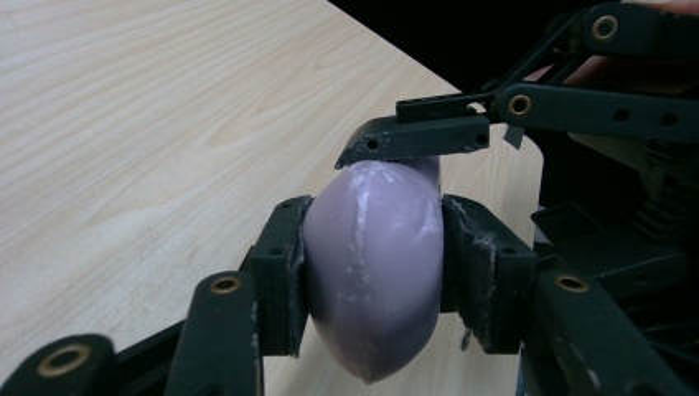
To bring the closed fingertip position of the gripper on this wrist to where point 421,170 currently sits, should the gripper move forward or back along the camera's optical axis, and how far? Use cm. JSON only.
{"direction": "back", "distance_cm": 2.6}

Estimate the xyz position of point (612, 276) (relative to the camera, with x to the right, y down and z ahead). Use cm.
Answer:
(7.4, 2.2, 10.0)

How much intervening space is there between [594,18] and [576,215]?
0.268 ft

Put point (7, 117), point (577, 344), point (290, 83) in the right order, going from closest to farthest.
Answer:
point (577, 344) < point (7, 117) < point (290, 83)

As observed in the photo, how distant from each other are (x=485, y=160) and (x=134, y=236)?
1.043 ft

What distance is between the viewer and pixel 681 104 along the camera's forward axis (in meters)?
0.082

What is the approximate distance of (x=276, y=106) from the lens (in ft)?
0.974

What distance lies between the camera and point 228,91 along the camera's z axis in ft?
0.937

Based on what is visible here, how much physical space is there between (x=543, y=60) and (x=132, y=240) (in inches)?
7.95

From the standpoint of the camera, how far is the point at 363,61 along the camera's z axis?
1.287 feet

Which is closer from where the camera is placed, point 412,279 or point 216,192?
point 412,279

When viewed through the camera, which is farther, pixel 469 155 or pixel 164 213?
pixel 469 155

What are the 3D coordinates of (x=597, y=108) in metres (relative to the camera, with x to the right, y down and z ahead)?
(0.059, -0.022, 0.085)

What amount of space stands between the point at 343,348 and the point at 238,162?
18.7cm

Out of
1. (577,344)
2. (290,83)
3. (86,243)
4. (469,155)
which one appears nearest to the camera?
(577,344)

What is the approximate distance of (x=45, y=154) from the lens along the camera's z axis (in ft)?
0.657

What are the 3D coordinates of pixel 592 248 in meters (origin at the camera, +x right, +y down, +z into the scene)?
(0.076, 0.016, 0.111)

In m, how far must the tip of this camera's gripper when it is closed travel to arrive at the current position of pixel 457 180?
0.237

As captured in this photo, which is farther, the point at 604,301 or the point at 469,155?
the point at 469,155

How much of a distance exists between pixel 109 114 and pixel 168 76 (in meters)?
0.058

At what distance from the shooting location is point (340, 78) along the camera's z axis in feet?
1.171

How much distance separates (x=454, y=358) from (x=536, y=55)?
7.54 inches

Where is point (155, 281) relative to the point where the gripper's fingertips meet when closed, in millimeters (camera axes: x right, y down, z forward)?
(-109, 35, 70)

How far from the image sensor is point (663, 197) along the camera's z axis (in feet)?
0.352

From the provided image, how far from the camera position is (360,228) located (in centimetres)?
7.0

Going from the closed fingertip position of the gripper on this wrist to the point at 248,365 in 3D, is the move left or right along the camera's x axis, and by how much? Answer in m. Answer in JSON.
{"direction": "left", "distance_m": 0.024}

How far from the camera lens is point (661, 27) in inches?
3.05
